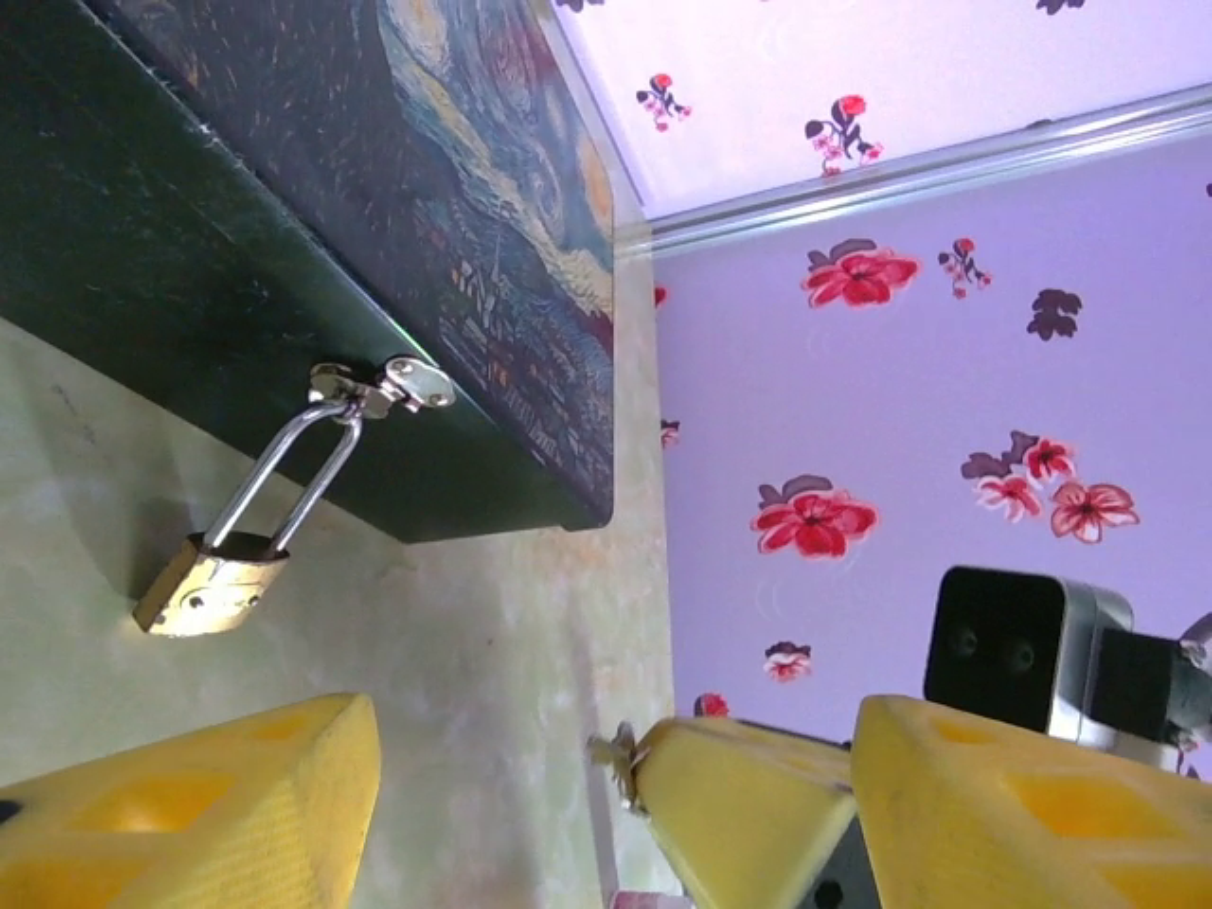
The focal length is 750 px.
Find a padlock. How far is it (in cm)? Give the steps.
Location: (224, 567)
Endpoints: (172, 636), (354, 400)
Span in the image = sqrt((354 - 172)^2 + (636 - 400)^2) = 298 px
True span: about 7.5 cm
Distance from the camera = focal length * true span / span in the image = 750 * 7.5 / 298 = 18.9 cm
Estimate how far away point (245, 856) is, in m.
0.06
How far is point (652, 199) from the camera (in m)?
0.85
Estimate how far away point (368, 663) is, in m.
0.27
